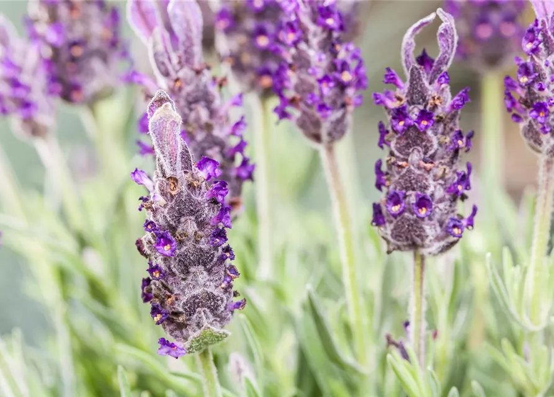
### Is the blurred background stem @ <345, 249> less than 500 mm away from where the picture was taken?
Yes

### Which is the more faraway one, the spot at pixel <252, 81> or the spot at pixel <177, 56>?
The spot at pixel <252, 81>

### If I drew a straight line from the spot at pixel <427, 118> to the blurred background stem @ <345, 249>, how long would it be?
42 mm

